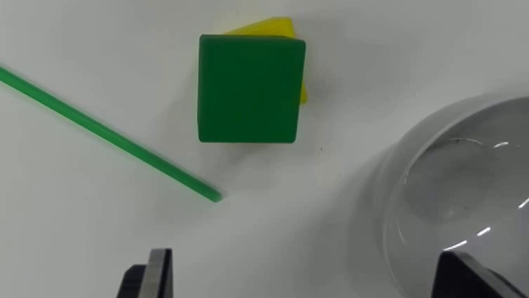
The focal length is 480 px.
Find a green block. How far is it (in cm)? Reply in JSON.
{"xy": [249, 65], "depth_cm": 24.3}
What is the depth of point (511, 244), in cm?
35.7
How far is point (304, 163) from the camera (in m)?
0.36
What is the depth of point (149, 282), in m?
0.14
